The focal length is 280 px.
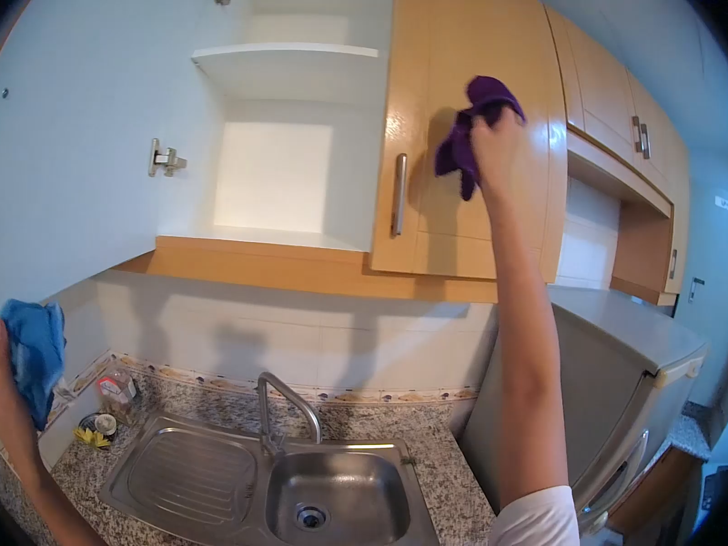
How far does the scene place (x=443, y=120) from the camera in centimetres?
36.2

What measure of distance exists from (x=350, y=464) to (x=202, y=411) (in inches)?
20.54

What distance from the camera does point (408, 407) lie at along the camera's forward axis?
83.7 centimetres

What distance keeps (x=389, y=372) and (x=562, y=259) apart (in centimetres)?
73.1

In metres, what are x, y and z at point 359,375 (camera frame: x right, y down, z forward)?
(-0.013, 0.307, 0.798)

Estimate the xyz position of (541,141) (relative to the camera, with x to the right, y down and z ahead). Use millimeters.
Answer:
(332, -242, 398)

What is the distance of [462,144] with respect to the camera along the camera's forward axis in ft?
0.938

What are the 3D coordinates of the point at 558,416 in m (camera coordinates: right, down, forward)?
(0.186, 0.136, 0.190)

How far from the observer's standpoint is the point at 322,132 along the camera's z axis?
65.5cm

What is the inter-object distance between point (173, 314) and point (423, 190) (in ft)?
2.434

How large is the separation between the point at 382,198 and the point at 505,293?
21.1 centimetres

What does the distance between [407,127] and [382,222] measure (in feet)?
0.477

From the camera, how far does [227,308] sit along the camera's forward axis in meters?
0.696

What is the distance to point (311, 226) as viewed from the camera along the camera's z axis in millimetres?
671

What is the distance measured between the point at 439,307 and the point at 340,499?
2.182 feet

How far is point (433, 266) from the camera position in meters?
0.410

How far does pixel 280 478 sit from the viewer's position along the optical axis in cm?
64.6

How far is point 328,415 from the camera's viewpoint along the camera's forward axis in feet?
2.645
